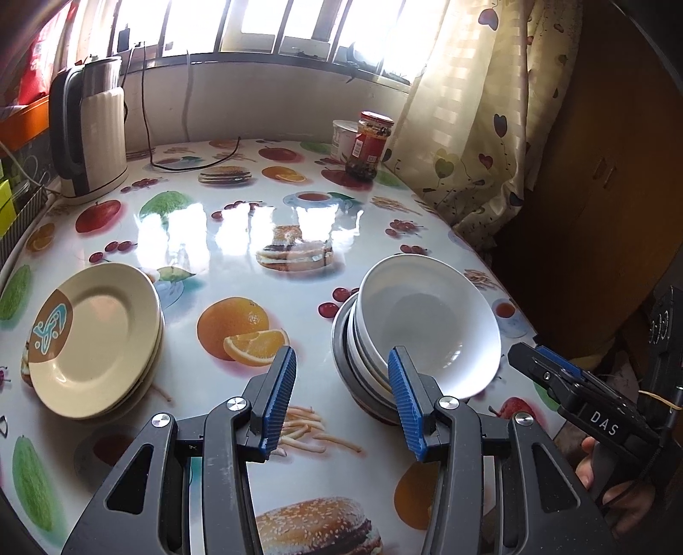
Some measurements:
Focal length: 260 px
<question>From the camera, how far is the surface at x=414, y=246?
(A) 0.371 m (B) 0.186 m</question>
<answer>A</answer>
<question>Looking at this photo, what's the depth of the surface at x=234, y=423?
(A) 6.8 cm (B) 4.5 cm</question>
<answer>A</answer>
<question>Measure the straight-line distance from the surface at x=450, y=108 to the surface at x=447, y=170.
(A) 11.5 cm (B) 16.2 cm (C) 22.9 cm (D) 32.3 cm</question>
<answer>B</answer>
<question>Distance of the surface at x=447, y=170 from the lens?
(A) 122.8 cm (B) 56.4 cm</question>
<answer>B</answer>
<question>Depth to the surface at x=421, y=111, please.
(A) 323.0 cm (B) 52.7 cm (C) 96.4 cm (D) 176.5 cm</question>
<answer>B</answer>
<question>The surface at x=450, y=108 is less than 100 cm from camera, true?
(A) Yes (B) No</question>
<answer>A</answer>
